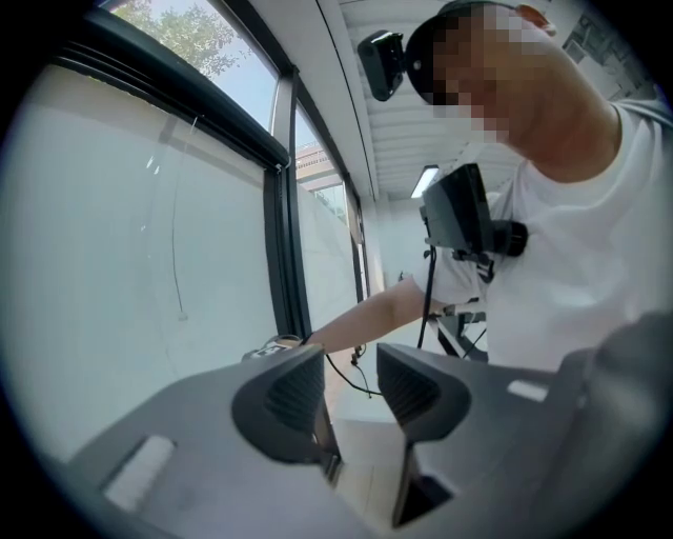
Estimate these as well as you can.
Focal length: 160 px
Q: Which is nearer to us in this shot, the point at (246, 275) or the point at (287, 172)? Tell me briefly.
A: Pretty sure it's the point at (246, 275).
Q: Are the camera and the point at (206, 244) separated by more than 140 millimeters? Answer yes or no.
A: Yes
Q: What is the depth value of the point at (291, 228)? Tell me briefly.
A: The point at (291, 228) sits about 522 millimeters away.
Q: Tell me how far it is between the point at (291, 228) and the point at (247, 347). Tell me briefly.
A: approx 393 millimeters
Q: How far does the camera sit from the point at (302, 324)? Tell me briefly.
A: About 518 millimeters.
Q: camera to the point at (264, 297) distance pls
Tell me briefly.
A: The depth is 457 millimeters.
Q: Less than 200 millimeters between the lens and the point at (247, 347)? Answer yes or no.
A: No
Q: Tell me the distance between the point at (302, 324) and the point at (287, 172). Tell me briefly.
A: Approximately 544 millimeters.
